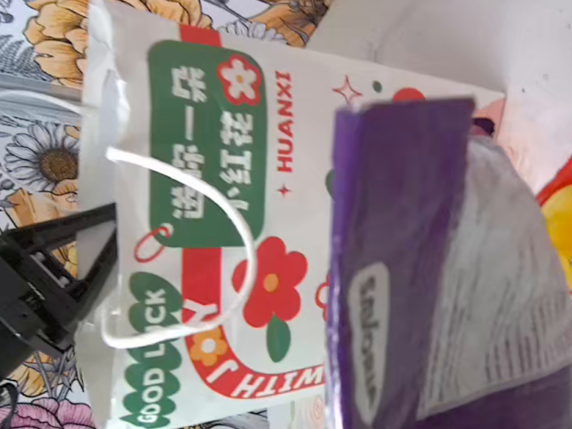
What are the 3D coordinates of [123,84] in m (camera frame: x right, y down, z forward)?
(-0.070, -0.053, 0.237)

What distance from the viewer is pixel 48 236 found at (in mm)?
342

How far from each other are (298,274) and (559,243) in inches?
6.36

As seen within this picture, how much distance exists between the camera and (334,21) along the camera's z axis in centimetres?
64.5

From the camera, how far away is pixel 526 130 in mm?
337

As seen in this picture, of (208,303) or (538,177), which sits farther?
(538,177)

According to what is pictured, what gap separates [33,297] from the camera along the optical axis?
302 mm

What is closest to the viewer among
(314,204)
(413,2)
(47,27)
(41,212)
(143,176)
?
(143,176)

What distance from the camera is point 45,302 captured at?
311 millimetres

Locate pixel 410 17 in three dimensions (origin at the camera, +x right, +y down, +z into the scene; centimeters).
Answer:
(12.6, -18.0, 48.6)

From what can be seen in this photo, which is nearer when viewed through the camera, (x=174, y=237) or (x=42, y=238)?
(x=174, y=237)

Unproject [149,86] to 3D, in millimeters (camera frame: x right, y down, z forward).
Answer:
(-60, -53, 240)

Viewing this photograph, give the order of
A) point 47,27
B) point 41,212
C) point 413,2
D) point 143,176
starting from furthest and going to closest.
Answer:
point 41,212 > point 47,27 > point 413,2 > point 143,176

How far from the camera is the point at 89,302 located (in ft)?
1.055

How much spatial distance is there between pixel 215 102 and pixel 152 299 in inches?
3.69

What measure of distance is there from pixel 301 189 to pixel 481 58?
21.7 cm

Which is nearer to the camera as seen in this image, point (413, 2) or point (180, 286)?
point (180, 286)

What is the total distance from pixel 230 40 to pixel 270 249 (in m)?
0.102

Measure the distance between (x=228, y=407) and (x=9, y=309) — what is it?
0.129m

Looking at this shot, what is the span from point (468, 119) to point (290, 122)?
0.192m

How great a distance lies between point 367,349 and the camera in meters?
0.073

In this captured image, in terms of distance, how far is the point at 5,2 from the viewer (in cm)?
69.4

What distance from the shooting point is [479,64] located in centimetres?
38.8
